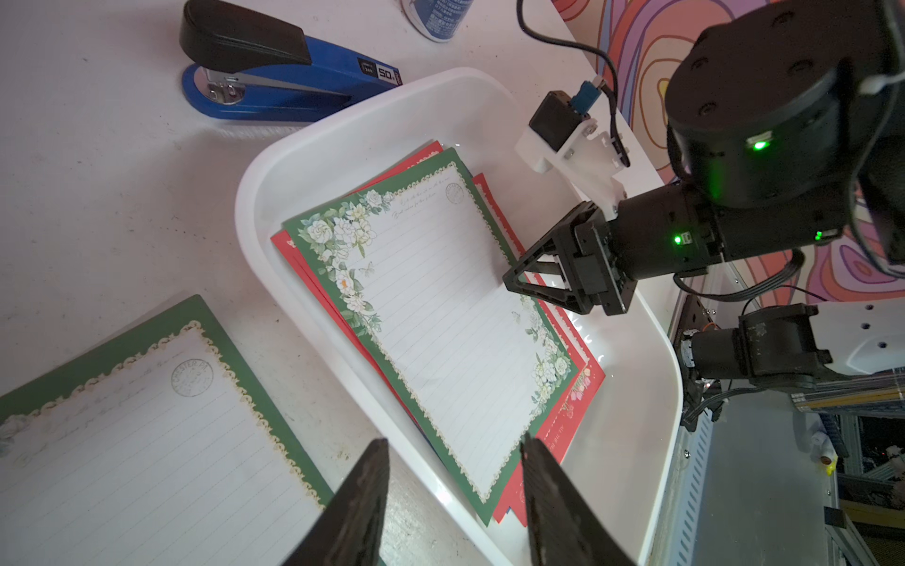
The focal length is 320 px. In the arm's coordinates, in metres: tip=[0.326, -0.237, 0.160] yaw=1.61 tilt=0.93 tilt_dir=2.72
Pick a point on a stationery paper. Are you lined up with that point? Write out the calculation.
Stationery paper: at (407, 252)
Spot straight below the gripper: (344, 422)
Error right in the image ≈ 0.037 m
Error up in the image ≈ 0.123 m
Image right, in the arm's axes = (cos(yaw), sin(yaw)) = (cos(1.61), sin(1.61)) = (-0.039, 0.999)
Image up, in the arm's axes = (-sin(yaw), cos(yaw)) = (-0.999, -0.039)
Move = error right × image right + error up × image up = 0.037 × (-0.039, 0.999) + 0.123 × (-0.999, -0.039) = (-0.124, 0.032) m
Target = tip + move = (0.326, -0.237) + (-0.124, 0.032) = (0.202, -0.205) m
Length of the move = √((-0.124)² + 0.032²) = 0.128 m
Lined up (within 0.02 m)? 0.128 ≥ 0.02, so no
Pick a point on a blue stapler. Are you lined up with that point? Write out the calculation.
Blue stapler: at (262, 73)
Spot straight below the gripper: (344, 422)
Error right in the image ≈ -0.083 m
Error up in the image ≈ 0.202 m
Image right, in the arm's axes = (cos(yaw), sin(yaw)) = (cos(1.61), sin(1.61)) = (-0.039, 0.999)
Image up, in the arm's axes = (-sin(yaw), cos(yaw)) = (-0.999, -0.039)
Move = error right × image right + error up × image up = -0.083 × (-0.039, 0.999) + 0.202 × (-0.999, -0.039) = (-0.199, -0.091) m
Target = tip + move = (0.326, -0.237) + (-0.199, -0.091) = (0.127, -0.328) m
Length of the move = √((-0.199)² + (-0.091)²) = 0.219 m
Lined up (within 0.02 m)? 0.219 ≥ 0.02, so no
